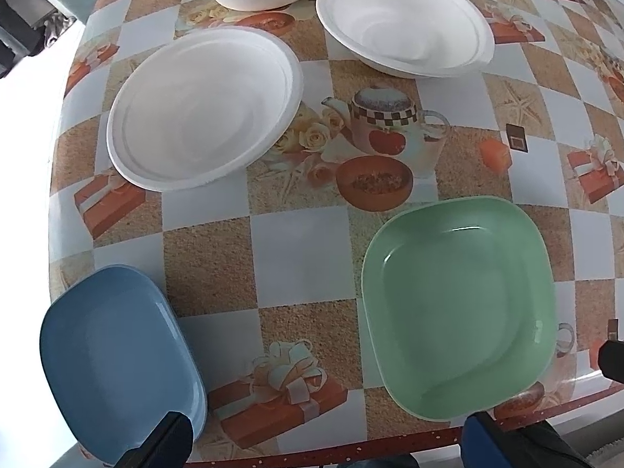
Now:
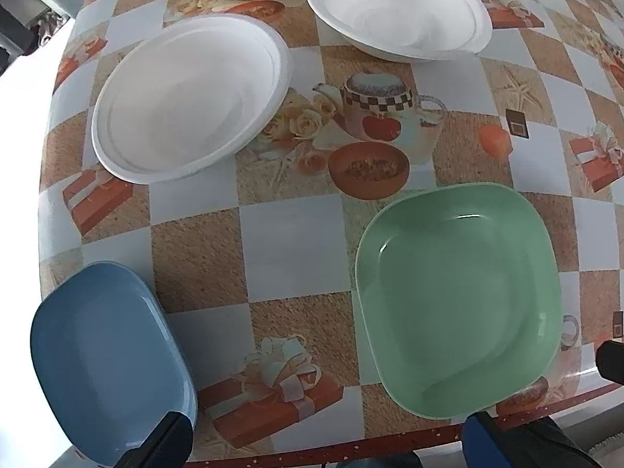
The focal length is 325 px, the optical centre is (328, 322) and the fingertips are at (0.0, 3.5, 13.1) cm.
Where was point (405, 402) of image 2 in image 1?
[406, 404]
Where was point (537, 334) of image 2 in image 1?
[534, 341]
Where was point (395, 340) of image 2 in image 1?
[398, 345]
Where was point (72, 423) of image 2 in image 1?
[80, 422]
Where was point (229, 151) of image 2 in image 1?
[243, 162]
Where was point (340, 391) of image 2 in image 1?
[344, 394]
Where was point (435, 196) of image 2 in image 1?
[437, 209]
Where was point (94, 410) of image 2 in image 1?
[102, 411]
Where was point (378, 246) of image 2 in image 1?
[383, 256]
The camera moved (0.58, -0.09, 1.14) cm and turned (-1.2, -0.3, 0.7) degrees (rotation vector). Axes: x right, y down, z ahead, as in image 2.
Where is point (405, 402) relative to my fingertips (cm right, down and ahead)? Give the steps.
In image 1: (406, 404)
Lens distortion: small
With the camera's turn undone = (406, 404) rotated by (1.2, 0.3, -0.7) degrees = (408, 396)
Shift in y = 396 - 402 = -6 px, too small to triangulate
Depth by eye ≈ 24.0 cm
Right of the camera ≈ 5.9 cm
Down from the camera ≈ 6.2 cm
Offset = (right, down, depth) - fingertips = (5.9, 6.2, 24.0) - (0.0, 3.5, 13.1) = (5.9, 2.7, 10.9) cm
Between the fingers? no
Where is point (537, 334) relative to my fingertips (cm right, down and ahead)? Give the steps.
In image 1: (534, 341)
Lens distortion: too large to triangulate
Depth by eye ≈ 24.0 cm
Right of the camera ≈ 18.3 cm
Down from the camera ≈ 1.1 cm
Offset = (right, down, depth) - fingertips = (18.3, 1.1, 24.0) - (0.0, 3.5, 13.1) = (18.3, -2.4, 10.9) cm
Between the fingers? no
